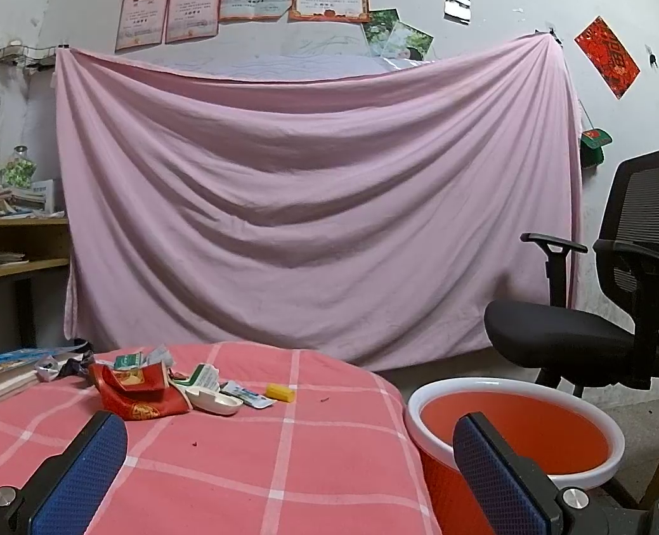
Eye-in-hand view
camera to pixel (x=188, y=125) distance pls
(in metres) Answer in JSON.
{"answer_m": 1.145}
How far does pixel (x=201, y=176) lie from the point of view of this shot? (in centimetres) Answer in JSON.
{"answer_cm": 116.1}
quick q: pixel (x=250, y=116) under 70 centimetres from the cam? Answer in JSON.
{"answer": false}
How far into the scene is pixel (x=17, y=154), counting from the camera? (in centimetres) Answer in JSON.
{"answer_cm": 97.6}
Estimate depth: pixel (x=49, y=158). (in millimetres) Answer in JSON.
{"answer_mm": 1137}
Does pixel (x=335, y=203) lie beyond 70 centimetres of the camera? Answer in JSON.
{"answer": true}
